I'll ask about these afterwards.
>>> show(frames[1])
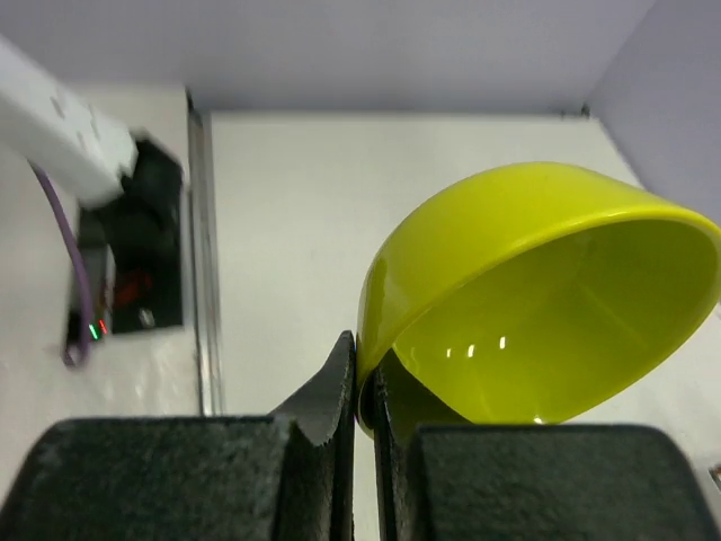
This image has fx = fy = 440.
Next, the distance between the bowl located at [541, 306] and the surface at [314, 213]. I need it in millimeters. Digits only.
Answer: 435
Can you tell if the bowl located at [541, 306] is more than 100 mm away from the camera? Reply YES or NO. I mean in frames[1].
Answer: YES.
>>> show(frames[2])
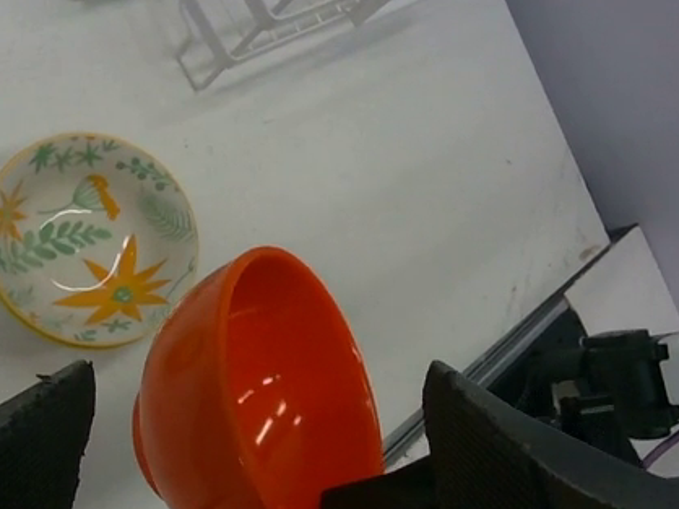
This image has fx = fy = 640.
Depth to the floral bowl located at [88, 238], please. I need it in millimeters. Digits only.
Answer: 383
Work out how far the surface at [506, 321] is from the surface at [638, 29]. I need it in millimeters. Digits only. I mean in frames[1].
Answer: 832
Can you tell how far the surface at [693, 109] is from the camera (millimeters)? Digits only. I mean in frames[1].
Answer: 678
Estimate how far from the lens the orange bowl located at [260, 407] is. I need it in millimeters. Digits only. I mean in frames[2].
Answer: 247
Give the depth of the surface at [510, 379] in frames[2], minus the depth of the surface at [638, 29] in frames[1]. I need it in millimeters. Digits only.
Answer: -137
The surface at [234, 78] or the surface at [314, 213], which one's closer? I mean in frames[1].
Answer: surface at [314, 213]
